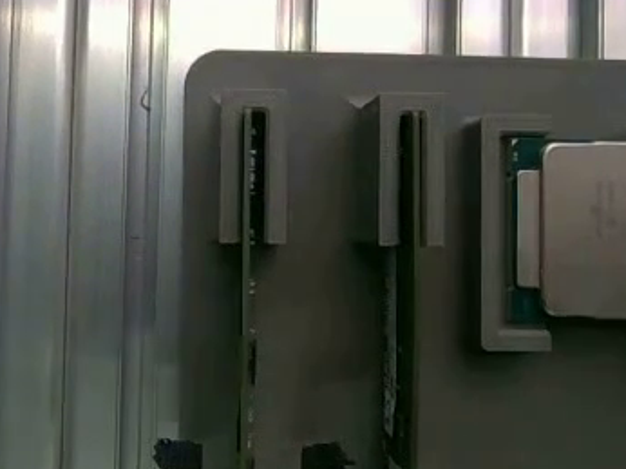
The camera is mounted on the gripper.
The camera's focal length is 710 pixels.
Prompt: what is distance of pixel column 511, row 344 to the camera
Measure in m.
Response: 0.183 m

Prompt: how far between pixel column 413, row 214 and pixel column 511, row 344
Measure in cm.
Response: 4.5 cm

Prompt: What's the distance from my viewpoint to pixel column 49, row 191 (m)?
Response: 0.179 m

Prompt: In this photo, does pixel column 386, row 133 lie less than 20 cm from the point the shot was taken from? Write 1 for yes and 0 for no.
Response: 1

